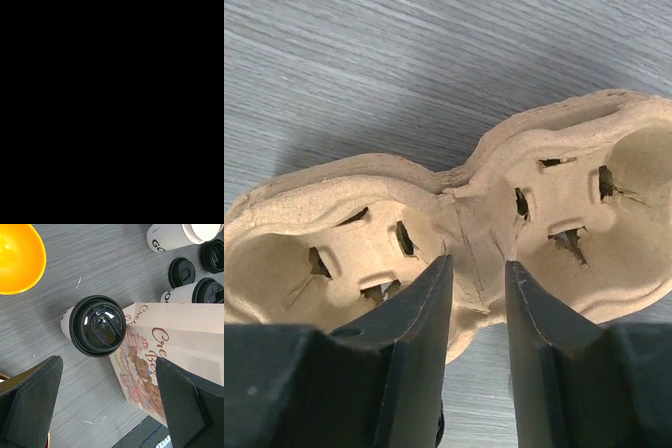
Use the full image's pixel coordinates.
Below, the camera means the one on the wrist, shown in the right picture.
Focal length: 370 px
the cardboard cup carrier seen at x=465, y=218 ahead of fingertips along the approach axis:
0.01 meters.
